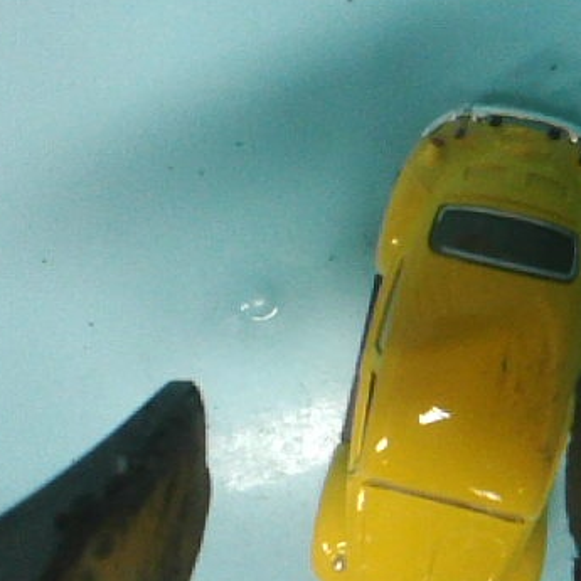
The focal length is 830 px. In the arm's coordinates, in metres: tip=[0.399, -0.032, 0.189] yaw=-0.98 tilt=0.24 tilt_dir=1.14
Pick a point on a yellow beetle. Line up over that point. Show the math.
Yellow beetle: at (501, 245)
Going straight down, the gripper lands at: (390, 426)
Error right in the picture ~ 0.016 m
Error up in the picture ~ 0.030 m
Picture right, in the arm's axes = (cos(yaw), sin(yaw)) = (cos(-0.98), sin(-0.98)) = (0.557, -0.830)
Picture up, in the arm's axes = (-sin(yaw), cos(yaw)) = (0.830, 0.557)
Move = error right * picture right + error up * picture up = 0.016 * (0.557, -0.830) + 0.030 * (0.830, 0.557) = (0.034, 0.003) m
Target = tip + move = (0.399, -0.032) + (0.034, 0.003) = (0.433, -0.029) m
Distance to move = sqrt(0.034**2 + 0.003**2) = 0.034 m
Lined up before moving (within 0.02 m)? 0.034 >= 0.02, so no
